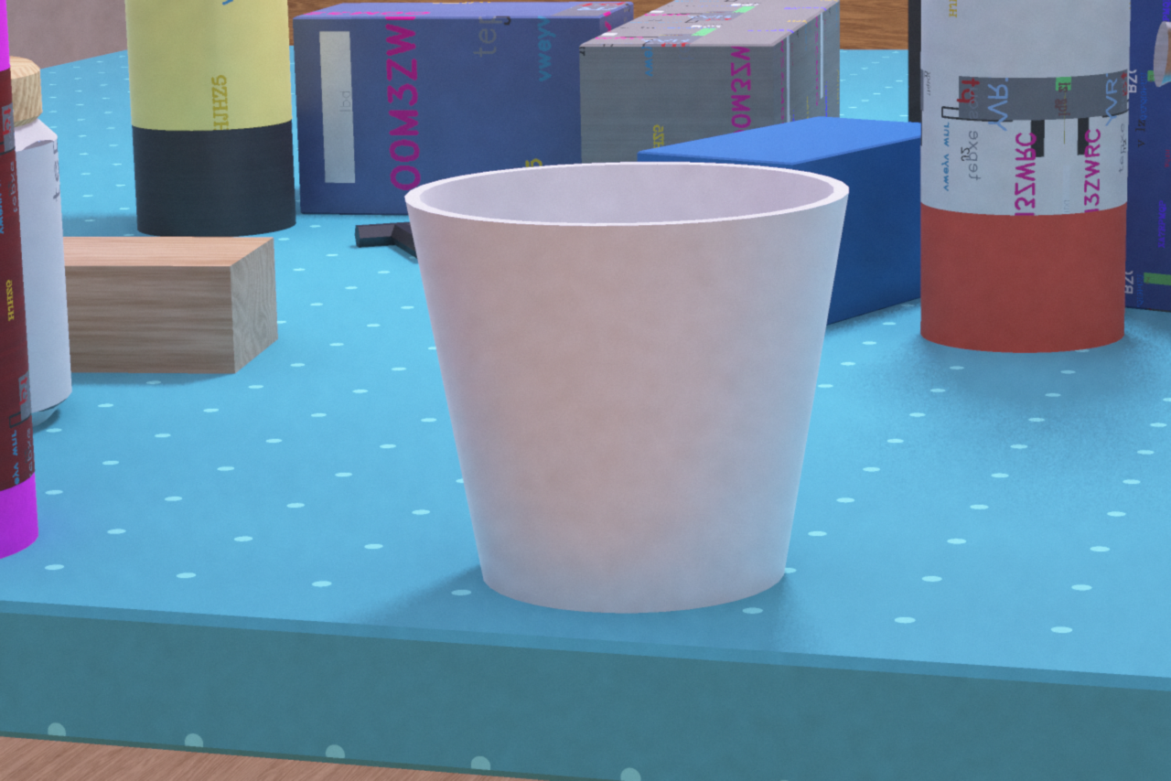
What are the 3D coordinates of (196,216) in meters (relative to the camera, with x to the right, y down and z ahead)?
(-0.144, -0.064, 1.087)

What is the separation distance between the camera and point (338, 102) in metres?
1.13

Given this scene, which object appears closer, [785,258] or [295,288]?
[785,258]

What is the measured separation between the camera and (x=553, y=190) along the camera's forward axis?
0.65 metres

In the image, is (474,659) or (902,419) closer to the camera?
(474,659)

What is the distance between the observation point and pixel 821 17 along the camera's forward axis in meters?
1.17

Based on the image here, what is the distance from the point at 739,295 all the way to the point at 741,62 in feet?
1.55

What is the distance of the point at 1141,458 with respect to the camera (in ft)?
2.35

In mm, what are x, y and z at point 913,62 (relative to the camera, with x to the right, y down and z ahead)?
(119, -119, 1070)

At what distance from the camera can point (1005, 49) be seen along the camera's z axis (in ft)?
2.73

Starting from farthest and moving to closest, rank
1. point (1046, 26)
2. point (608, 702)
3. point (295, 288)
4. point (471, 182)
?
point (295, 288) → point (1046, 26) → point (471, 182) → point (608, 702)

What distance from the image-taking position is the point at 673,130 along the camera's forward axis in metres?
1.05

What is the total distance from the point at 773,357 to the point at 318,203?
1.880ft

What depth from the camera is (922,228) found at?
0.87 m

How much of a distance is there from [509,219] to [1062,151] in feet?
0.81

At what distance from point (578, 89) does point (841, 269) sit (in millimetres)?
239

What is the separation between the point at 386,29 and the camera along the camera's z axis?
1.12m
